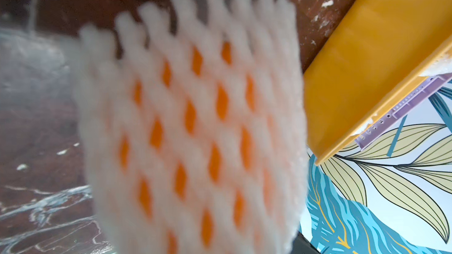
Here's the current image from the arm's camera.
Prompt: What left-right shift would put the TCP in line with the yellow tray at (x=421, y=9), in centimeters?
Response: 11.3 cm right

Prompt: In the gripper frame, how far must I translate up or down so I'm aligned with the yellow tray at (x=421, y=9), in centimeters?
Response: 8.6 cm up

Prompt: How far in front of the tool tip does the yellow tray at (x=421, y=9) sit along the gripper's axis, ignoring sideways offset, in centimeters?
Response: 7.0 cm

